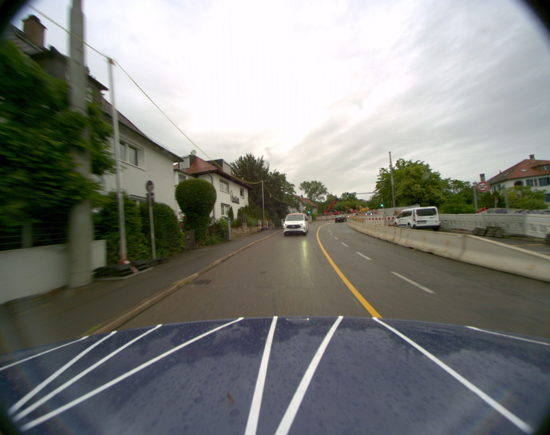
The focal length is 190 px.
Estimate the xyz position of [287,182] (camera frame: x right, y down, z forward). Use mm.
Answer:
(2035, -6566, 34582)

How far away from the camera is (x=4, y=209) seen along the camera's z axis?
344cm

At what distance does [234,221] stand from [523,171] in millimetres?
60130

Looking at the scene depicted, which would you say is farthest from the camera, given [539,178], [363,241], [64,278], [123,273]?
[539,178]

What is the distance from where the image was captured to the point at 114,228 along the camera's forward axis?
19.6 ft

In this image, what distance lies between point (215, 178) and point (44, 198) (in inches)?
639

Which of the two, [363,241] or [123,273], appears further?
[363,241]

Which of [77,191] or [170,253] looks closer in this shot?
[77,191]

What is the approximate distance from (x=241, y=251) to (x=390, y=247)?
24.5 ft

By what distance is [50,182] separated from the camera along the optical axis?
4.05 m

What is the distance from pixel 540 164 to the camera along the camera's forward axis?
38480 millimetres

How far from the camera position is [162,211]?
7.83 meters

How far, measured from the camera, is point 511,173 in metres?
40.6

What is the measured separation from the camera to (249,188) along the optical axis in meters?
27.8

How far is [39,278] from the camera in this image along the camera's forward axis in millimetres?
4090

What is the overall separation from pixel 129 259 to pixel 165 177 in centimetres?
789

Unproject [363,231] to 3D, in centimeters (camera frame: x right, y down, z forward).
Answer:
(711, 99, 1569)

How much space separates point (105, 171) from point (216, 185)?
14066mm

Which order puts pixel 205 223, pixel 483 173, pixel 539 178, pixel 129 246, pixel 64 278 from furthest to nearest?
pixel 483 173 > pixel 539 178 > pixel 205 223 > pixel 129 246 > pixel 64 278

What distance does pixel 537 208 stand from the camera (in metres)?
31.1

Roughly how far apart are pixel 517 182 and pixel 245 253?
6156cm

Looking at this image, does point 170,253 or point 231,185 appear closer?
point 170,253

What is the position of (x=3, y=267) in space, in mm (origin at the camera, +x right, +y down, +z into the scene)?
(-5067, 895, 3585)
